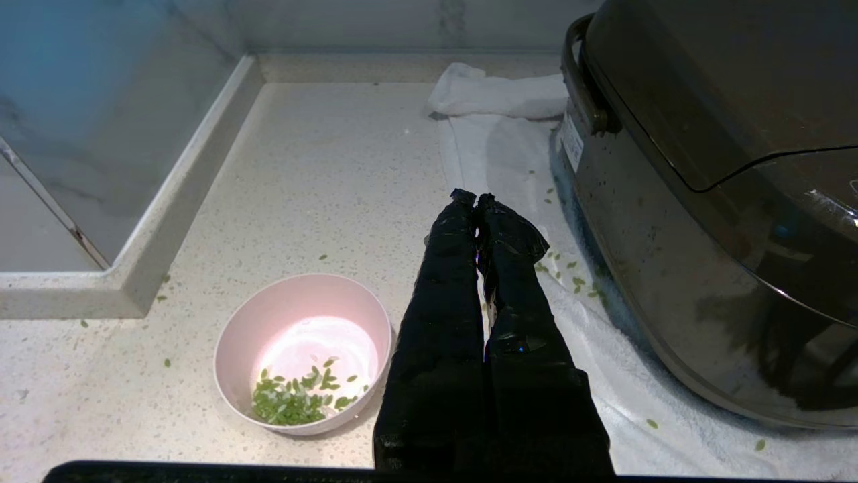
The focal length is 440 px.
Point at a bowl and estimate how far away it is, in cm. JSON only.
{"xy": [295, 315], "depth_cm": 34.6}
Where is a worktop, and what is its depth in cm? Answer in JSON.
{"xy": [322, 174], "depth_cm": 48.7}
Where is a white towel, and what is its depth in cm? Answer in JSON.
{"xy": [509, 154], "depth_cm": 50.6}
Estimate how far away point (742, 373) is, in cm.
24.4
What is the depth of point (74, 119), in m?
0.305
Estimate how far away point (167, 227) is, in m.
0.394
